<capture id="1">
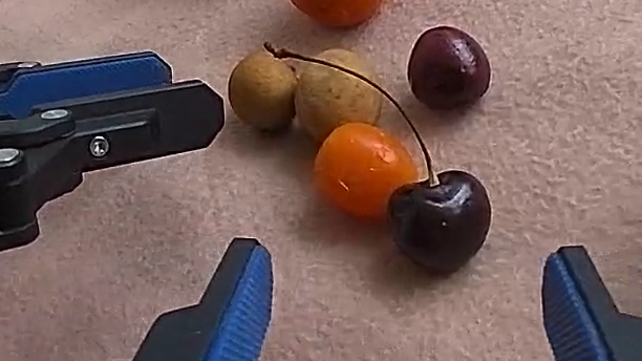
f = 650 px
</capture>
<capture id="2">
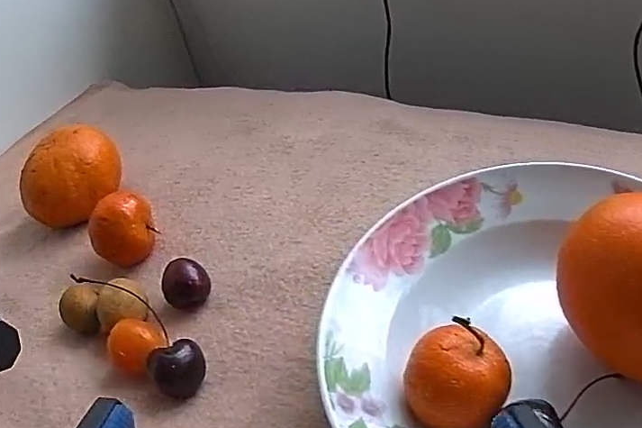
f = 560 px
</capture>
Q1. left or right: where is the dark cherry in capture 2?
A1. left

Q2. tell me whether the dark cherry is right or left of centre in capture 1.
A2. right

